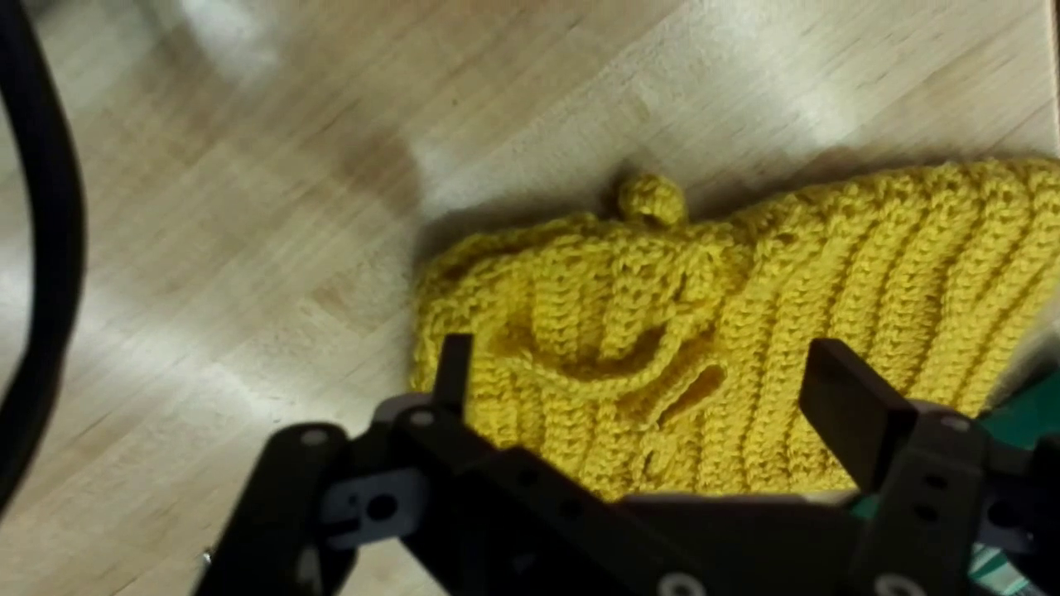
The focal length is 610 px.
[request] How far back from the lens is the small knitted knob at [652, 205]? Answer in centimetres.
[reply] Roughly 19.7 cm.
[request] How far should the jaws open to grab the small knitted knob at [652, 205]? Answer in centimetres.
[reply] Just about 2.2 cm.
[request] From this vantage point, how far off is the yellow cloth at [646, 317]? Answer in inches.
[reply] Around 8.6 in.
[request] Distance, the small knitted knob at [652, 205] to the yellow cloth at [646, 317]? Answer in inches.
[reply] ~1.7 in
